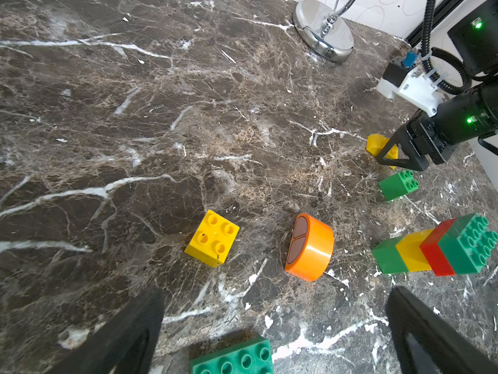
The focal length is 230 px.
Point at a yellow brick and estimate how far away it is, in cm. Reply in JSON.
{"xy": [212, 241], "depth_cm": 18.6}
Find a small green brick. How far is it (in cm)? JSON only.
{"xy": [401, 184], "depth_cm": 34.0}
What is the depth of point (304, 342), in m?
0.224
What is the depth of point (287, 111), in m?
0.344
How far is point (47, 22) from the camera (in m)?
0.238
